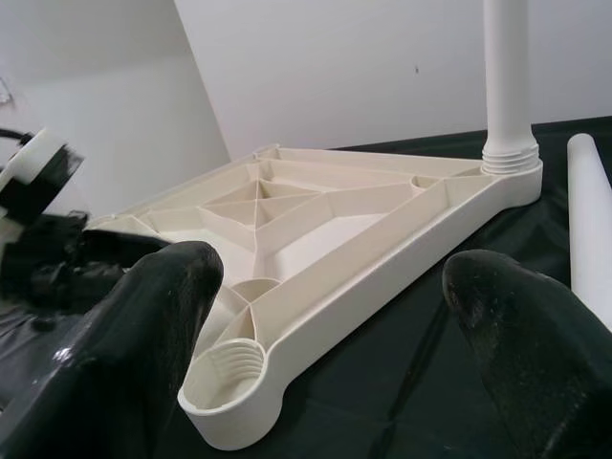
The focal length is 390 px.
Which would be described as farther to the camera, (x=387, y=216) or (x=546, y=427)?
(x=387, y=216)

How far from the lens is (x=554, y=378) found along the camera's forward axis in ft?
0.202

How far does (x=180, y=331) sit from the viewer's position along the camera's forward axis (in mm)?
72

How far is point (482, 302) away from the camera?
0.269ft

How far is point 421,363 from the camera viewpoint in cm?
19.9

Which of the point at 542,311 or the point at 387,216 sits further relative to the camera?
the point at 387,216

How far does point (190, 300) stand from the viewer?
8.0cm

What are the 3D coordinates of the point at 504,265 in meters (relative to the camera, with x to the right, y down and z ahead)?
(0.044, 0.009, 0.084)

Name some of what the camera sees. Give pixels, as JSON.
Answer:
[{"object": "tabletop", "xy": [315, 220]}]

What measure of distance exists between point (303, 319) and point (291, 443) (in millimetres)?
59

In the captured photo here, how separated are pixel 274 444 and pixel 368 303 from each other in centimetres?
9.2

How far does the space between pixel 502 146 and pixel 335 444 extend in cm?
25.6

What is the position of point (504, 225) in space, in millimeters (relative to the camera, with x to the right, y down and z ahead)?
(155, 1, 297)

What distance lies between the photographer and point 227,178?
1.882ft

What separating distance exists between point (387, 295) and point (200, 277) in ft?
0.571

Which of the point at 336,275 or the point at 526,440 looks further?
the point at 336,275

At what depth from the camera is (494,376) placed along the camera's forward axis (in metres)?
0.078

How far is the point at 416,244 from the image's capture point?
9.87 inches
